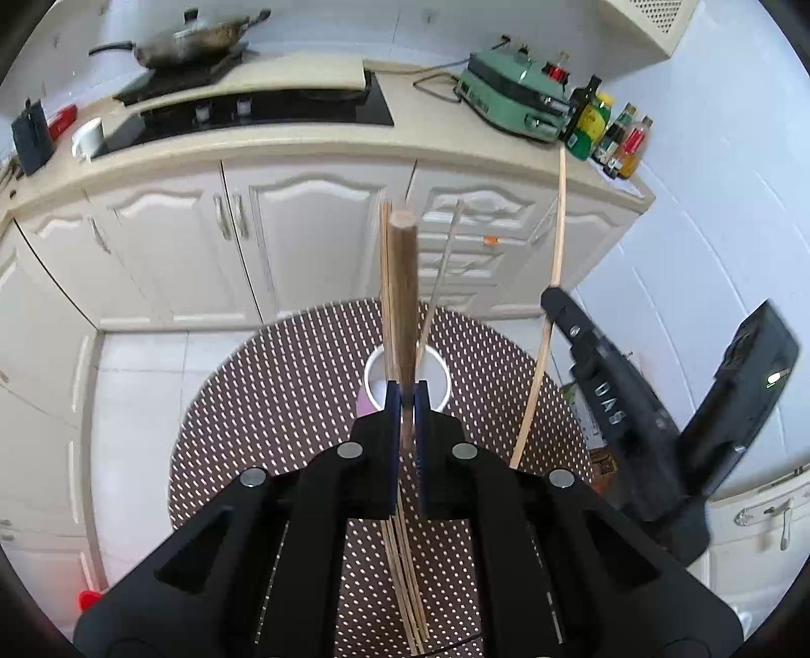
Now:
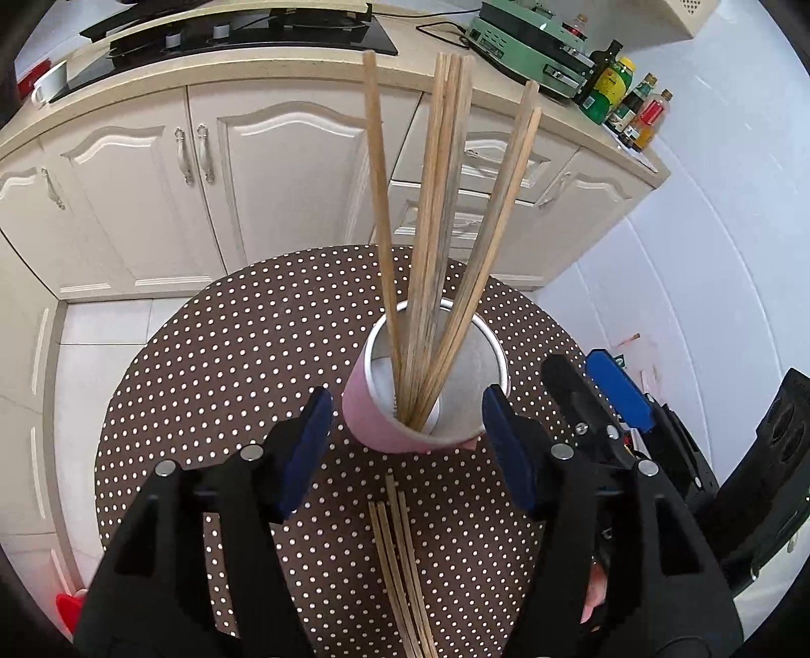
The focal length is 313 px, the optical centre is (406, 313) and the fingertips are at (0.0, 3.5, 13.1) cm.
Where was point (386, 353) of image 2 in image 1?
[380, 377]
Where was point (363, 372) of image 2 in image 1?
[363, 392]
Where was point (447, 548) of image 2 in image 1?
[435, 551]
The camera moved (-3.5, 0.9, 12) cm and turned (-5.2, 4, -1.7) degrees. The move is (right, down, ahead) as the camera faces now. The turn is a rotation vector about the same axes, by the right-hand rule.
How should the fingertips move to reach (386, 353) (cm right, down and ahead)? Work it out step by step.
Match in image 1: (380, 377)
Lens distortion: too large to triangulate
Depth ~ 17.1 cm
Right of the camera = (x - centre x) * depth / focal length = (386 - 406) * 17.1 / 313 = -1.1 cm
Down from the camera = (y - centre y) * depth / focal length = (353 - 313) * 17.1 / 313 = 2.2 cm
Offset = (right, down, depth) - fingertips = (-1.1, 2.2, 17.1) - (0.0, 3.5, 13.1) = (-1.1, -1.3, 4.0) cm
Between the fingers? no
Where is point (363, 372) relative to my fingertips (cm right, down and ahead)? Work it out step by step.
Match in image 1: (363, 392)
Lens distortion: too large to triangulate
Depth ~ 14.6 cm
Right of the camera = (x - centre x) * depth / focal length = (363 - 406) * 14.6 / 313 = -2.0 cm
Down from the camera = (y - centre y) * depth / focal length = (372 - 313) * 14.6 / 313 = 2.8 cm
Offset = (right, down, depth) - fingertips = (-2.0, 2.8, 14.6) - (0.0, 3.5, 13.1) = (-2.0, -0.7, 1.5) cm
Between the fingers? no
